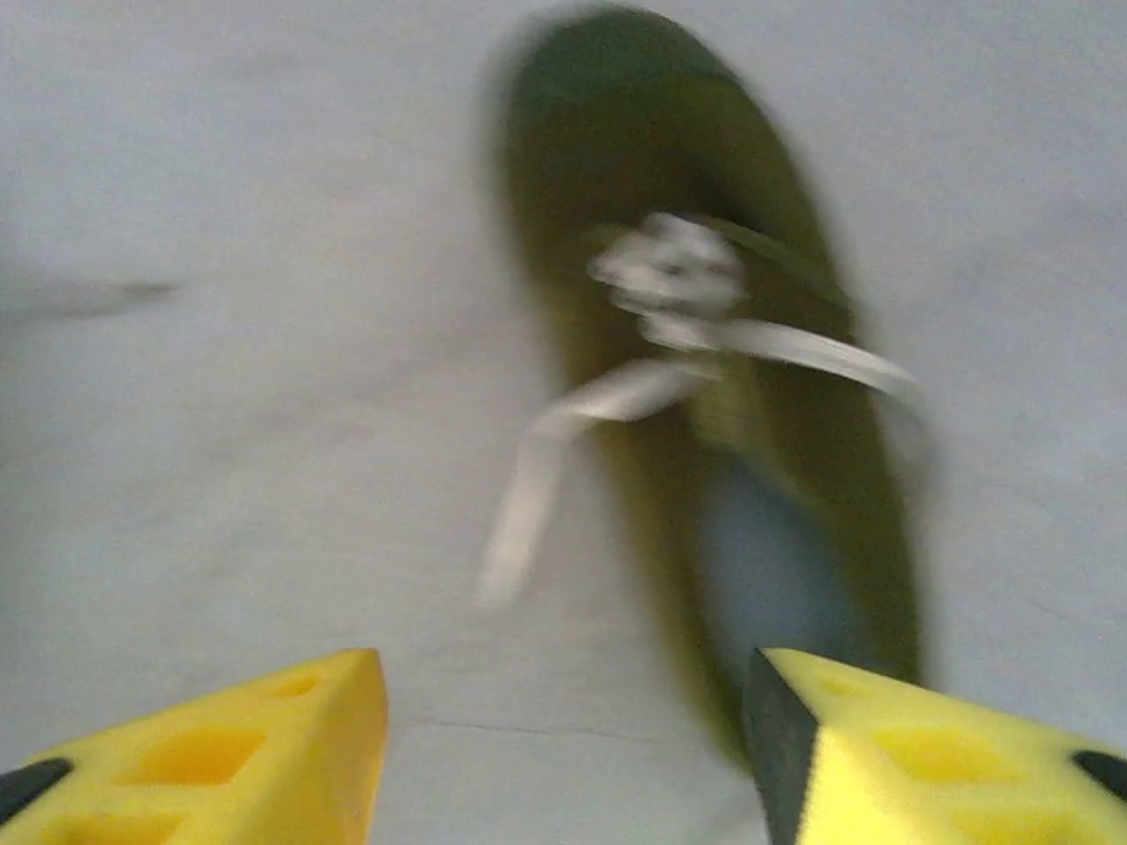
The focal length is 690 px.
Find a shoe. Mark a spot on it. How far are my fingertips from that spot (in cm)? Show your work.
Where the fingertips would meet: pixel (566, 685), depth ≈ 9.3 cm
Shoe: pixel (675, 254), depth ≈ 19.9 cm
Forward = object depth - fingertip depth = 19.9 - 9.3 = 10.6 cm
Right of the fingertips ≈ 3.3 cm
Down from the fingertips ≈ -8.4 cm
Straight-line distance = √(forward² + right² + down²) = √(10.6² + 3.3² + (-8.4)²) = 13.9 cm
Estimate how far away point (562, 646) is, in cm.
23.8
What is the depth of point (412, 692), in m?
0.242
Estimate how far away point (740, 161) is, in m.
0.212
